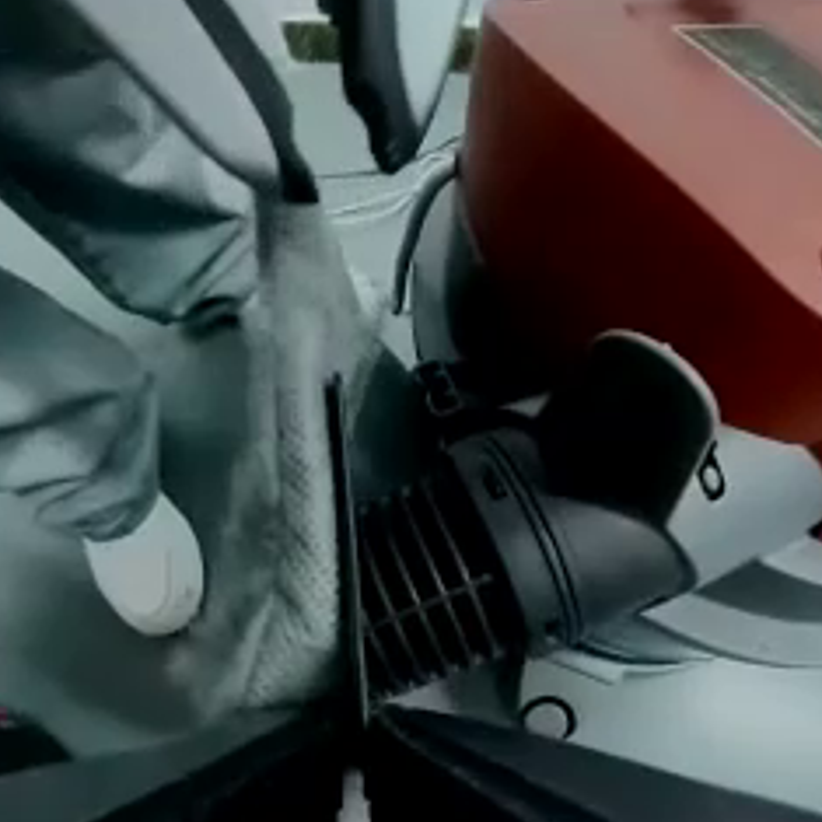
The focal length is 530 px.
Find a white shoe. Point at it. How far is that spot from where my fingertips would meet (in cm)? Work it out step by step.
Where the fingertips would meet: pixel (325, 695), depth ≈ 10.7 cm
White shoe: pixel (152, 564), depth ≈ 52.9 cm
Ahead = object depth - fingertip depth = 52.9 - 10.7 = 42.2 cm
Right of the fingertips ≈ -21.1 cm
Down from the fingertips ≈ 7.1 cm
Total distance = √(ahead² + right² + down²) = √(42.2² + (-21.1)² + 7.1²) = 47.7 cm
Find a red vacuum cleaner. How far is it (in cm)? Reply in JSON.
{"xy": [760, 215], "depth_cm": 8.3}
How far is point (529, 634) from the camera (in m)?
0.11
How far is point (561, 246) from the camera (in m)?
0.12
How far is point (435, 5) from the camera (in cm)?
8.0
